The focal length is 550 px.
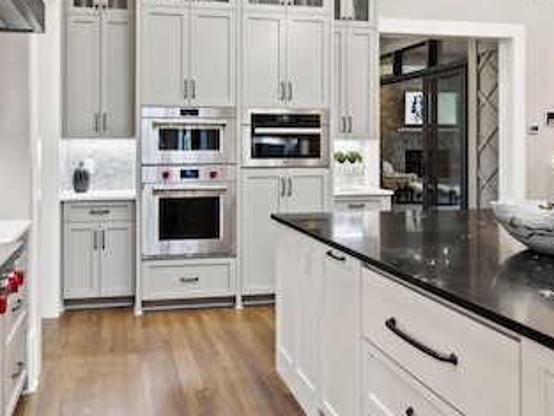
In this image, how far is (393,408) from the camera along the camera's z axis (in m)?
1.89

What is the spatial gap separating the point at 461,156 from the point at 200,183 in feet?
11.9

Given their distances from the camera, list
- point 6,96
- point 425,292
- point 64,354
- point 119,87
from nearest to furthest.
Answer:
point 425,292 → point 6,96 → point 64,354 → point 119,87

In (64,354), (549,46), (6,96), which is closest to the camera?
(6,96)

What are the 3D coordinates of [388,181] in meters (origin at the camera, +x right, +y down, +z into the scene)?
(1.46, -0.39, 7.57)

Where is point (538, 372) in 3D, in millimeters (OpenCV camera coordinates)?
(542, 337, 1279)

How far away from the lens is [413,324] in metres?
1.74

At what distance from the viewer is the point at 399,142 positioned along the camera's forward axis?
777 centimetres

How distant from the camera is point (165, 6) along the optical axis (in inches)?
152

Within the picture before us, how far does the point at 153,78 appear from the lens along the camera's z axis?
3915 millimetres

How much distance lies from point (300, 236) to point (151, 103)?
6.20ft

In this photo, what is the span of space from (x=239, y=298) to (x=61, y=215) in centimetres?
150

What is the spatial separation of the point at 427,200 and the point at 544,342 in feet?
20.1

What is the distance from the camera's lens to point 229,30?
405 centimetres

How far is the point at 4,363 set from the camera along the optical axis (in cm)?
209

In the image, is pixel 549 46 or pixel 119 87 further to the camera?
pixel 549 46

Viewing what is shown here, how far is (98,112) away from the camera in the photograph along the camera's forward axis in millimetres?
4142

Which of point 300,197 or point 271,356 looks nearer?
point 271,356

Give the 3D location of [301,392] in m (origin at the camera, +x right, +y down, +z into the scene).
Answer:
(0.10, 0.84, 2.69)

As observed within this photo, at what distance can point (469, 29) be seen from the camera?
543 centimetres

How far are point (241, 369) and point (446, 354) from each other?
5.88 ft

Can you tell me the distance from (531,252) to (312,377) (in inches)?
42.4
